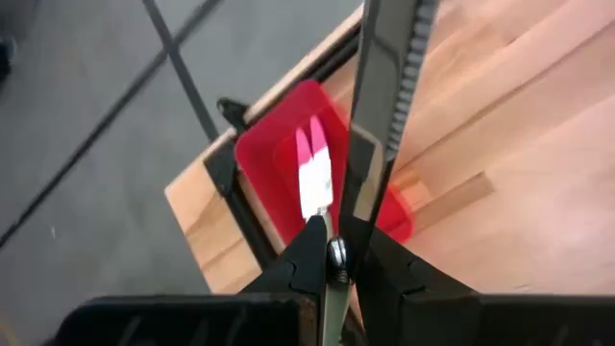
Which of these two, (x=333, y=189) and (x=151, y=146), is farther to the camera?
(x=151, y=146)

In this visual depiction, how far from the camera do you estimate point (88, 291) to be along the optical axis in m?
2.067

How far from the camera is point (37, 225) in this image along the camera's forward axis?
233.2 centimetres

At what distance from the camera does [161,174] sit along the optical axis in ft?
5.692

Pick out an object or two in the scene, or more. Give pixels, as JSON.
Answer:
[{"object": "knife", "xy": [385, 106]}]

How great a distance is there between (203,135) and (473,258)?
1498mm

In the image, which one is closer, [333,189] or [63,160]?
[333,189]

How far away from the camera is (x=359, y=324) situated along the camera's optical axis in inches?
14.38

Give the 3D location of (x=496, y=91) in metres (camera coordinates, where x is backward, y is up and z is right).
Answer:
(-0.300, 0.082, 0.181)

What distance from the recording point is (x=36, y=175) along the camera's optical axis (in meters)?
2.327

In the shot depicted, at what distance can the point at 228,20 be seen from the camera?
1.508 metres

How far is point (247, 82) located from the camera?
4.825 ft

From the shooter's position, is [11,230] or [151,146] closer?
[151,146]

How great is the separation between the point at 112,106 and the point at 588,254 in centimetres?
225.5

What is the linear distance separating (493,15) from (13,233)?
3432 millimetres

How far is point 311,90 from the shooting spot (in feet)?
1.195

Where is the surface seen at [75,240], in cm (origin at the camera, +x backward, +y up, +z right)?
(-212.1, -44.6, -161.7)

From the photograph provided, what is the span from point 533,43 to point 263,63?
50.38 inches
